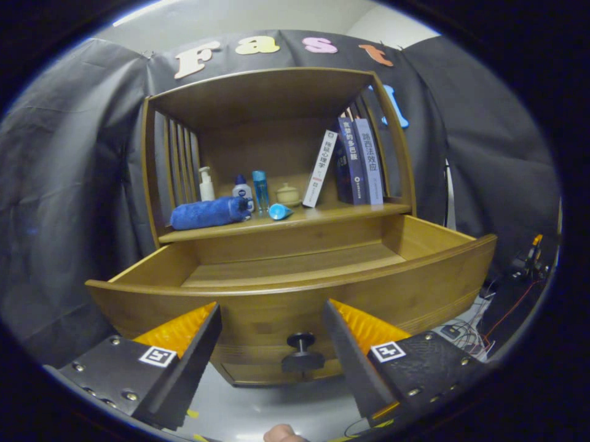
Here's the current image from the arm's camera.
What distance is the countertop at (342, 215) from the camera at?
384 millimetres
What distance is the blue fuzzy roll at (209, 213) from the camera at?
412 millimetres
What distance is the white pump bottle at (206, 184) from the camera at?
595 millimetres
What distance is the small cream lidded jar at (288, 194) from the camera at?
626 millimetres
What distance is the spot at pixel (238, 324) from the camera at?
144 millimetres
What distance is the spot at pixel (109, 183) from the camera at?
503 millimetres
